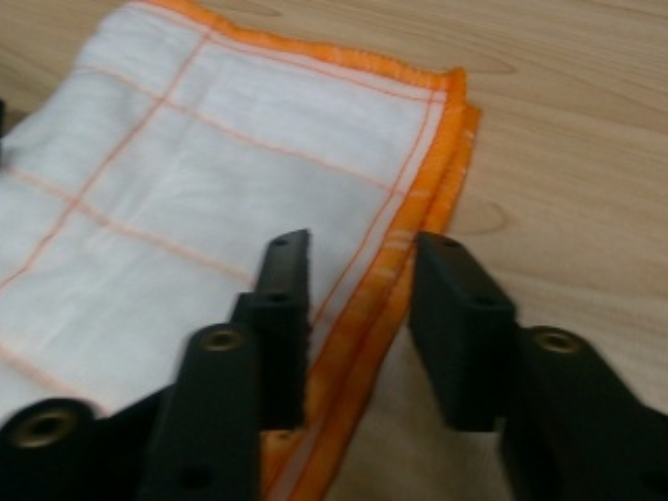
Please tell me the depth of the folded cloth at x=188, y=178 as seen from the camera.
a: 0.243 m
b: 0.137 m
b
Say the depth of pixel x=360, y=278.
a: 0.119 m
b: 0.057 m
a
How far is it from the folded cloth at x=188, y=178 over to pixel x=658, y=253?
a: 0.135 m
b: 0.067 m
a
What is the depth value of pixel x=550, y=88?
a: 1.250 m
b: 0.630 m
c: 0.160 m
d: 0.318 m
c
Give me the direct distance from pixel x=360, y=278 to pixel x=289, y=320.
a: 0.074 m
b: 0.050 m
b
